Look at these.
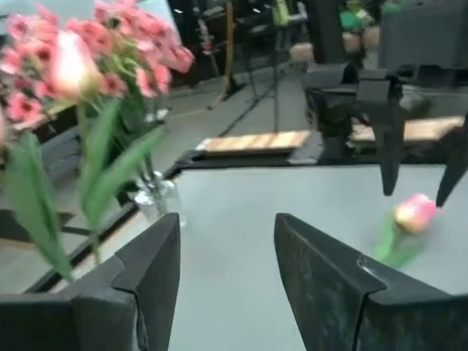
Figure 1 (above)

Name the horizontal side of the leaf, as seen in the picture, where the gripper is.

right

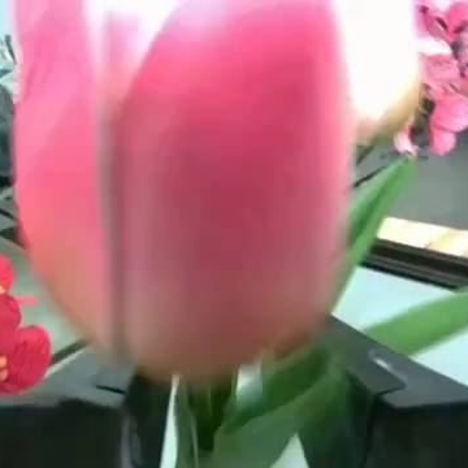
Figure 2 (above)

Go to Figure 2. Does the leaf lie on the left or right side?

right

